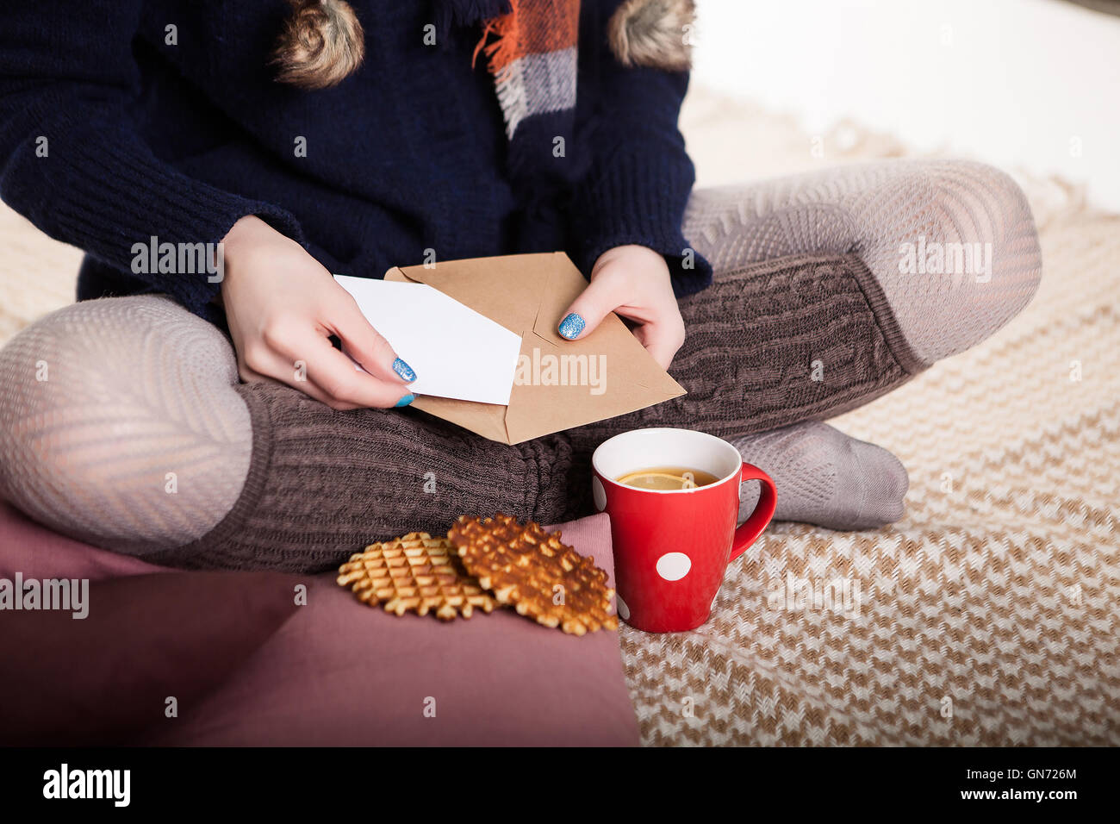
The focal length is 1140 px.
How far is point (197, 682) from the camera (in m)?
0.566
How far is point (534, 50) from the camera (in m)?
0.770
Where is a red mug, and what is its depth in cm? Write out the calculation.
Position in the image: (675, 525)
Opposite edges: (668, 630), (681, 431)
Size in the image = √((681 − 668)² + (630 − 431)²) = 199 px
Physical size ≈ 11.6 cm
Distance from the camera = focal length × physical size / size in the image = 1140 × 11.6 / 199 = 66.5 cm
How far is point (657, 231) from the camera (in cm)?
75.5
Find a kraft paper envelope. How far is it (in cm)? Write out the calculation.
Position in the image: (544, 353)
Opposite edges: (395, 268), (634, 409)
Size in the image = √((634 − 395)² + (409 − 268)²) = 277 px
Physical size ≈ 16.4 cm
Distance from the camera = focal length × physical size / size in the image = 1140 × 16.4 / 277 = 67.5 cm
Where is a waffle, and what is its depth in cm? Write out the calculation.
Position in the image: (534, 571)
Opposite edges: (451, 527), (617, 621)
Size in the image = √((617 − 451)² + (621 − 527)²) = 191 px
Physical size ≈ 10.3 cm
Distance from the camera = focal length × physical size / size in the image = 1140 × 10.3 / 191 = 61.5 cm
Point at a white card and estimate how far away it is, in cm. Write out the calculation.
Position in the image: (440, 340)
Opposite edges: (335, 275), (512, 387)
Size in the image = √((512 − 335)² + (387 − 275)²) = 209 px
Physical size ≈ 12.2 cm
Distance from the camera = focal length × physical size / size in the image = 1140 × 12.2 / 209 = 66.5 cm
